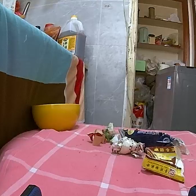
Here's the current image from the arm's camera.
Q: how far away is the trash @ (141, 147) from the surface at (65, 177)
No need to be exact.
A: Approx. 137mm.
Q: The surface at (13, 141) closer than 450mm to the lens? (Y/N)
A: Y.
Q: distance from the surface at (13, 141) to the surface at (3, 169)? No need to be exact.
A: Approx. 117mm.
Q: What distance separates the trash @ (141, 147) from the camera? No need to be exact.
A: Approx. 281mm.
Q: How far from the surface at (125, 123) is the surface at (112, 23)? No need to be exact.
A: Approx. 572mm.
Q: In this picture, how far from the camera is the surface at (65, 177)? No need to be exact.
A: Approx. 216mm.
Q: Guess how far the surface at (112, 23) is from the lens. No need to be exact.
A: Approx. 927mm.
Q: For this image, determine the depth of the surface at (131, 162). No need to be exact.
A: Approx. 261mm.
